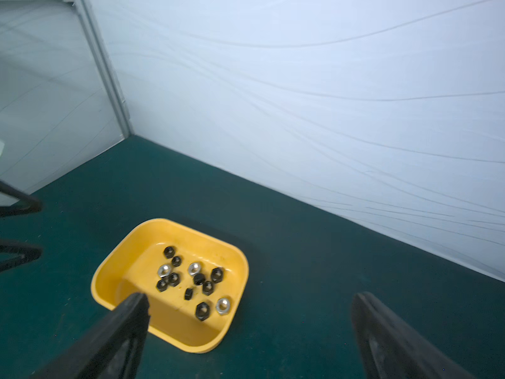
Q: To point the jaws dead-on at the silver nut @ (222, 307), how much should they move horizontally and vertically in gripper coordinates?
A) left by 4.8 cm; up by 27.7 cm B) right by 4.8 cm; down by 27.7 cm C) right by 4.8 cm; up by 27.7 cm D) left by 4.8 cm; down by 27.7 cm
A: D
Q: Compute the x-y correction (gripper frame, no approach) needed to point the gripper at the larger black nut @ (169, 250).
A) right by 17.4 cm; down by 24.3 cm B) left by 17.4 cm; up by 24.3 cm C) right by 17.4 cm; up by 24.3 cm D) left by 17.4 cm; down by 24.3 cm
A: D
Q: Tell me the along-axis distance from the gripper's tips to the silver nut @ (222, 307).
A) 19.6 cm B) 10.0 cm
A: A
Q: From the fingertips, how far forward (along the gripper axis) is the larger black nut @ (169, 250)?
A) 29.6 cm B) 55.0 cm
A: A
